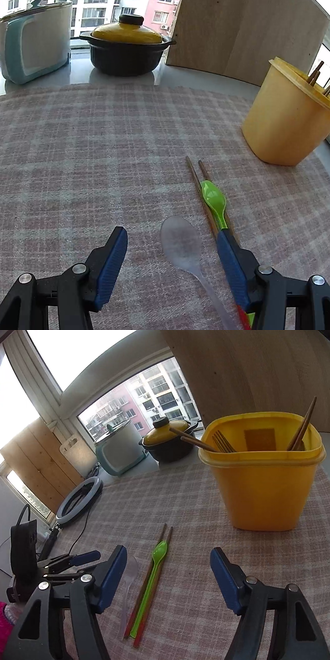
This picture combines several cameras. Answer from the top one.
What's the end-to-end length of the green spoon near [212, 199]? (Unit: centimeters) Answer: 5.5 cm
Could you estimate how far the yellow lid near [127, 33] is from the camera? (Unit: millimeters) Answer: 264 mm
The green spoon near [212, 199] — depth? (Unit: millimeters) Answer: 196 mm
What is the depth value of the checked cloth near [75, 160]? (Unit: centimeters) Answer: 19.1 cm
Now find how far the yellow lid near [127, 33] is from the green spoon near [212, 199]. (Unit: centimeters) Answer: 31.7 cm
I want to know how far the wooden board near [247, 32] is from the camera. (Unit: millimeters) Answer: 377 mm
